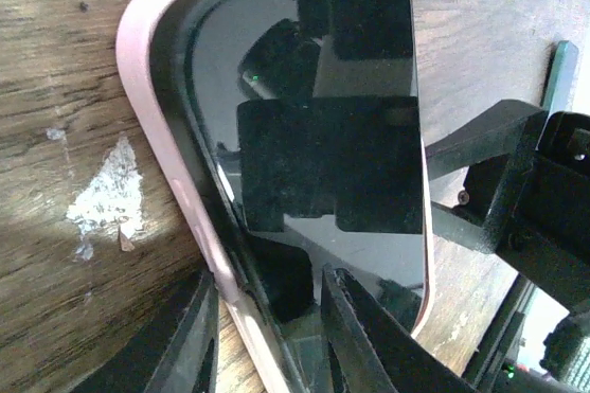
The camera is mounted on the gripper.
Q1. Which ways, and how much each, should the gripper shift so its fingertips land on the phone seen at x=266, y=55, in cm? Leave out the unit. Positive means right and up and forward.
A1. (-0.1, 5.4, 0.4)

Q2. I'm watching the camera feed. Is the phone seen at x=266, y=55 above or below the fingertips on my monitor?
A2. above

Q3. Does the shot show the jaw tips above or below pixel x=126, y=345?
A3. above

